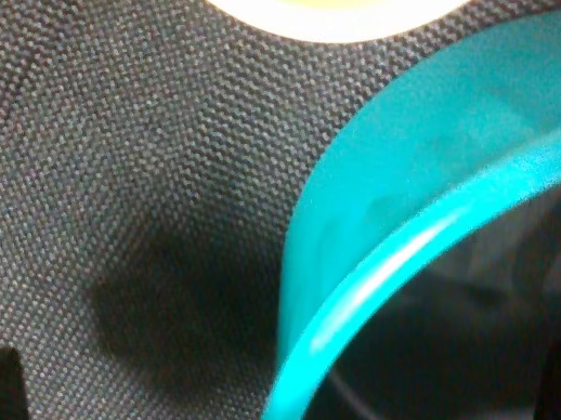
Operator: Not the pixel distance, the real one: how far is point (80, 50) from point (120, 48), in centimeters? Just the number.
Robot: 0.7
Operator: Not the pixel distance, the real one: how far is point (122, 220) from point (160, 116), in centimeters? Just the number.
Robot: 2.4
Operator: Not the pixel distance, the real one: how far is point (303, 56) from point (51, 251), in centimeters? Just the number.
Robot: 6.7
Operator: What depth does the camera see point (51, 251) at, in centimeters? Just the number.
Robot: 13.9
